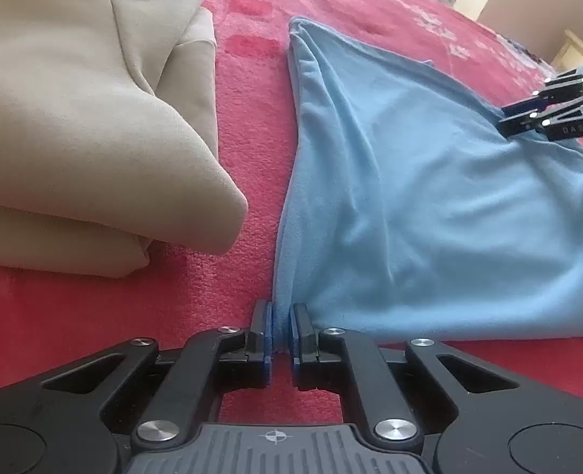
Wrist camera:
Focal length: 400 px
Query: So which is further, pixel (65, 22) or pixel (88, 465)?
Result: Pixel (65, 22)
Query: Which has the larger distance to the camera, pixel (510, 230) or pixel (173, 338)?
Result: Pixel (510, 230)
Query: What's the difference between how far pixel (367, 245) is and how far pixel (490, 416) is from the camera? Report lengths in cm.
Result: 11.8 cm
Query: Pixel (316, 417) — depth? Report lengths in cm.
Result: 13.9 cm
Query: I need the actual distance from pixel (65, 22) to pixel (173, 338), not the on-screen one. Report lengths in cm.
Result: 16.7 cm
